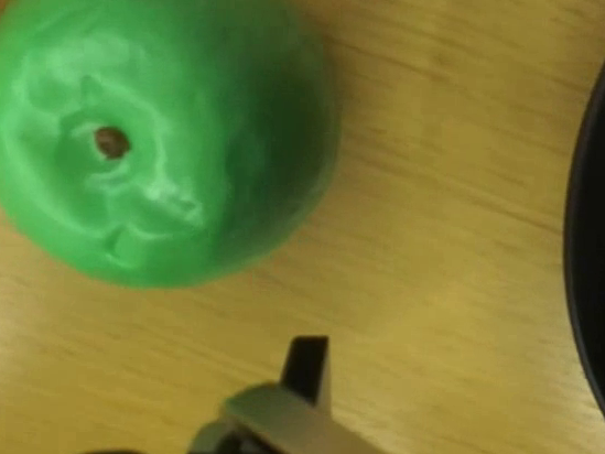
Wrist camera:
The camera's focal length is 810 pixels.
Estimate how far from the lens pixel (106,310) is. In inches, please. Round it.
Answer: ~10 inches
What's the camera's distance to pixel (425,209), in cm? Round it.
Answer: ~23 centimetres
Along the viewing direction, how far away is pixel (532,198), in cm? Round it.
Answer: ~22 centimetres
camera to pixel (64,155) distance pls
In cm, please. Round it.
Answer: ~17 centimetres
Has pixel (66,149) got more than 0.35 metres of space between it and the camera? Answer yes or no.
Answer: No
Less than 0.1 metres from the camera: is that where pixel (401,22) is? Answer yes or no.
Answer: No
